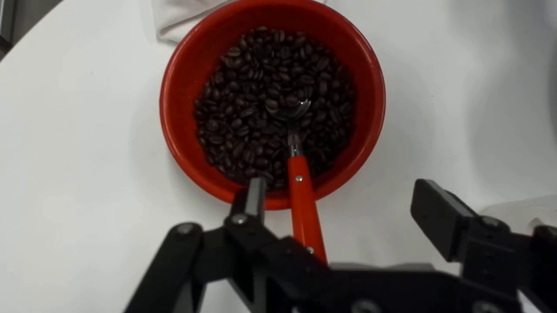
The photo places the orange bowl at (369, 112) at a depth of 22 cm.
Between the spoon at (301, 187) and the point at (519, 162), the one that lies farther from the camera is the point at (519, 162).
The camera is separated from the point at (267, 160) by 24 cm.
Of the point at (452, 71) and the point at (258, 16), the camera is farther from the point at (452, 71).
The camera is separated from the point at (427, 249) by 25 cm.
The estimated distance from the spoon at (301, 187) to the point at (452, 71) is 19 cm.
From the viewpoint of this photo, the point at (533, 166) is 26 cm away.
The estimated distance from the point at (267, 160) to the orange bowl at (369, 112) is 8 cm.
